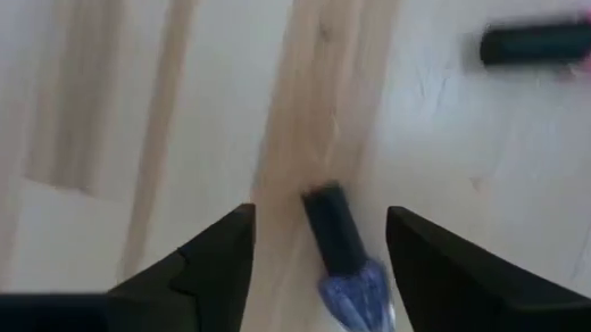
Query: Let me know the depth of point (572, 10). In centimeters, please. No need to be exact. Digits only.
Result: 14
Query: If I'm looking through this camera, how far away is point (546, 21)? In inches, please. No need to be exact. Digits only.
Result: 5
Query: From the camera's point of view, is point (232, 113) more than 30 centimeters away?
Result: nope
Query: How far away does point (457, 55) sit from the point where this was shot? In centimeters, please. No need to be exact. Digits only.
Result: 14
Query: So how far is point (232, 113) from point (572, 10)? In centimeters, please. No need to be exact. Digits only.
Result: 13
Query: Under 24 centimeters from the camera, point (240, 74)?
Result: yep
